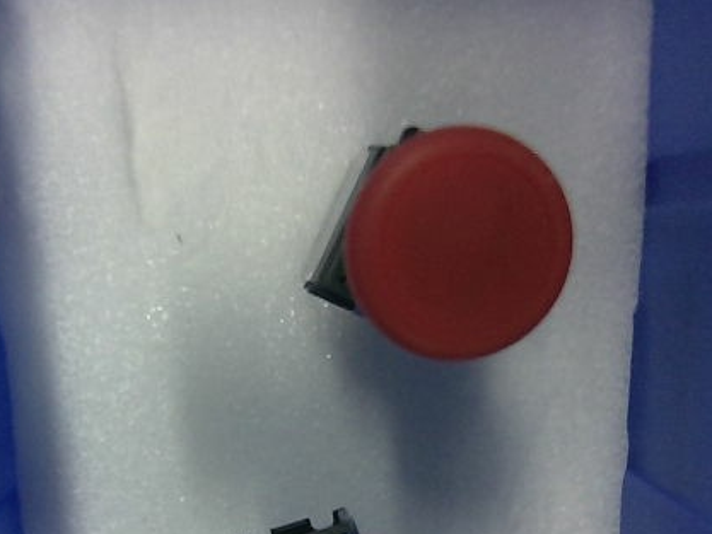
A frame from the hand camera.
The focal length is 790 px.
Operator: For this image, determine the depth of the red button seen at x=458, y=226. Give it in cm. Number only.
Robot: 12.8
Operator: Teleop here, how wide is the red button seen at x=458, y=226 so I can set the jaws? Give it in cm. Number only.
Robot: 3.7
